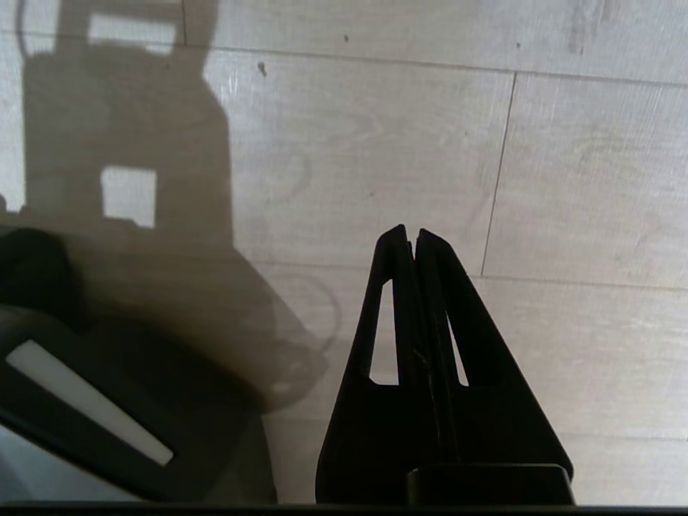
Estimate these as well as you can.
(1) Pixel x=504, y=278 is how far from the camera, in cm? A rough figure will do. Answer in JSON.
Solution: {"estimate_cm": 47}
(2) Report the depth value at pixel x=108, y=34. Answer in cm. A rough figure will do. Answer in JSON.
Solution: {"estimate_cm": 41}
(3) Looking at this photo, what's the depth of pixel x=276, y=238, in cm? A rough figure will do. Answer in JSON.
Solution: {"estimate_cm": 47}
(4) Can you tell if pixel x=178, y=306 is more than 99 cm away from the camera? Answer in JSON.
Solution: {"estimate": false}
